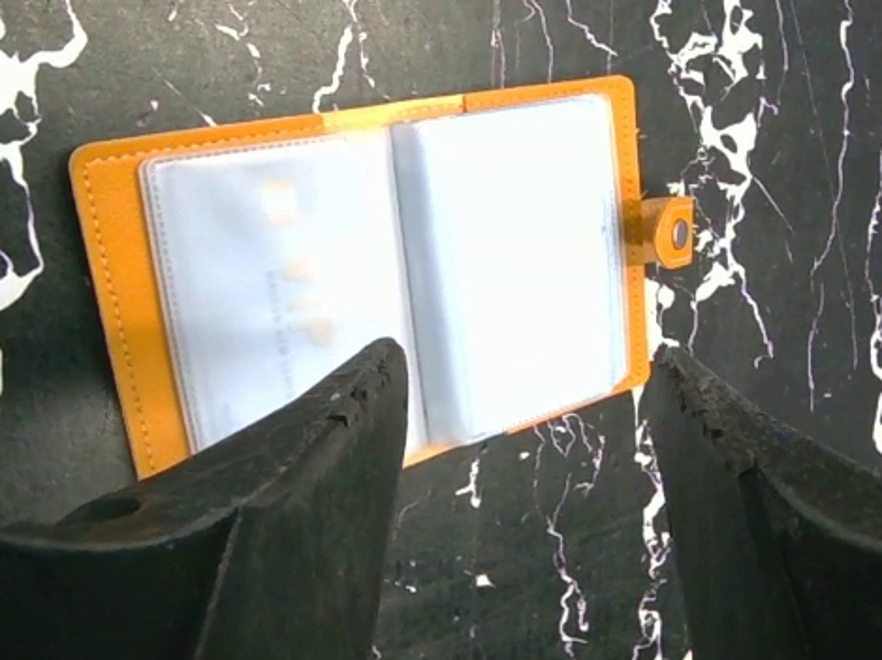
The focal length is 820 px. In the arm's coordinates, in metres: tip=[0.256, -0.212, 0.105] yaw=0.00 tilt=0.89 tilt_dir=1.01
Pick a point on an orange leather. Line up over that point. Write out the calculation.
Orange leather: at (104, 168)
Spot straight below the gripper: (366, 282)
Error right in the picture ≈ -0.060 m
Error up in the picture ≈ 0.031 m
Picture right, in the arm's axes = (cos(yaw), sin(yaw)) = (cos(0.00), sin(0.00)) = (1.000, 0.000)
Picture up, in the arm's axes = (-sin(yaw), cos(yaw)) = (0.000, 1.000)
Move = error right × picture right + error up × picture up = -0.060 × (1.000, 0.000) + 0.031 × (0.000, 1.000) = (-0.060, 0.031) m
New position = tip + move = (0.256, -0.212) + (-0.060, 0.031) = (0.196, -0.181) m
Distance to move = √((-0.060)² + 0.031²) = 0.068 m
Lined up before moving (within 0.02 m)? 0.068 ≥ 0.02, so no
